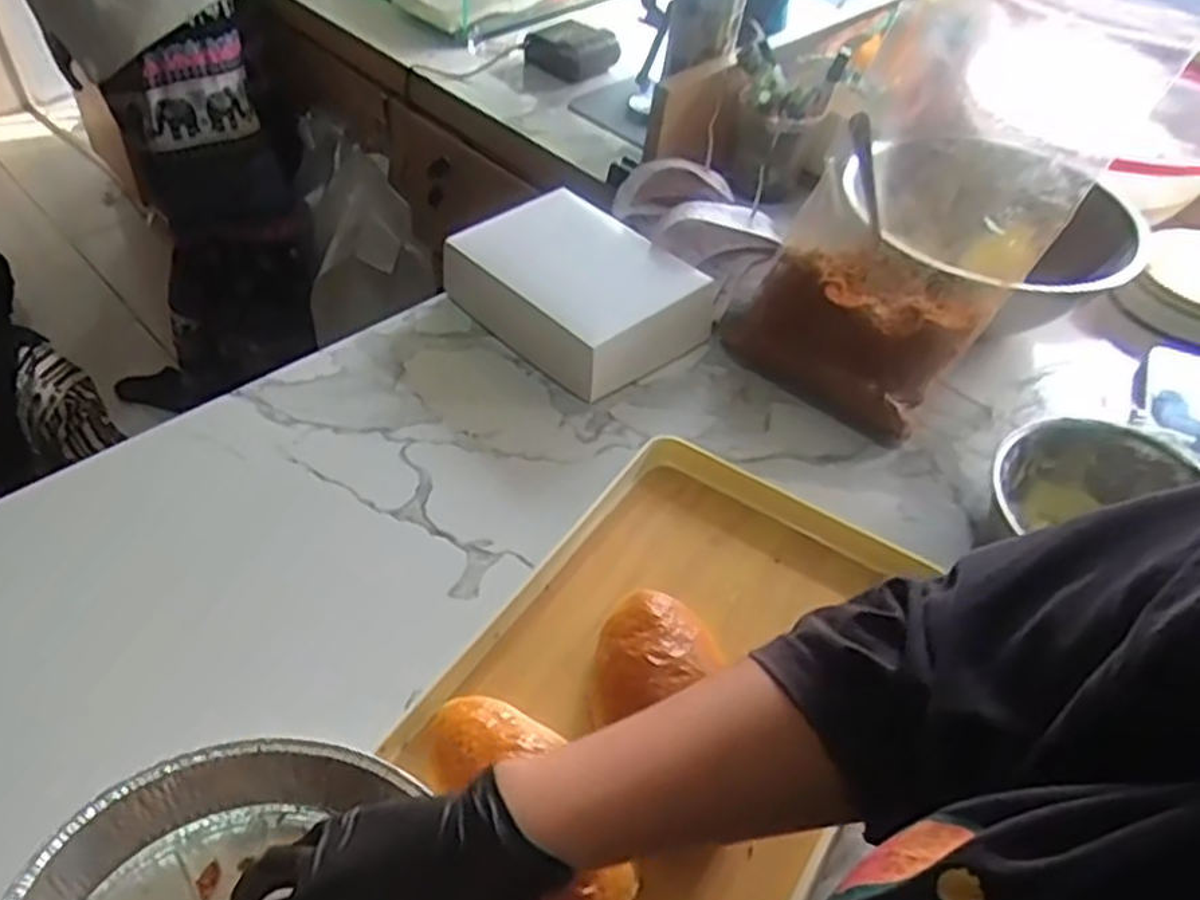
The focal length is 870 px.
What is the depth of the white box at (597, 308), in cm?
75.2
